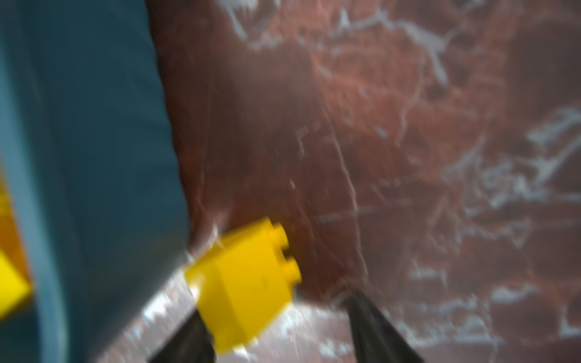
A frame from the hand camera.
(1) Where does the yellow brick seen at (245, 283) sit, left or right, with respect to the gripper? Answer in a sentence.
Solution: Compared with the jaws, the yellow brick seen at (245, 283) is off to the left.
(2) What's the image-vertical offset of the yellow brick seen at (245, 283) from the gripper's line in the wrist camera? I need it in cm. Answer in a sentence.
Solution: According to the wrist camera, the yellow brick seen at (245, 283) sits relative to the claw's center line at 2.3 centimeters up.
